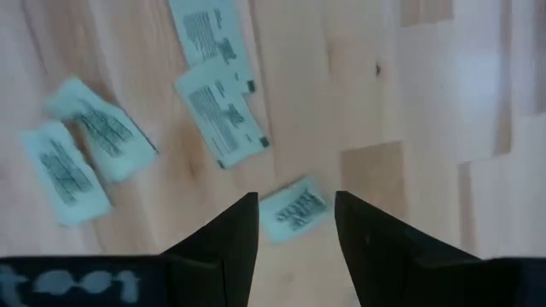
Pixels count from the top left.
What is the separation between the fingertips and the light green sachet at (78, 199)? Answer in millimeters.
143 mm
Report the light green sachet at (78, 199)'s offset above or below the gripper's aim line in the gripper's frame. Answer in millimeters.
down 27 mm
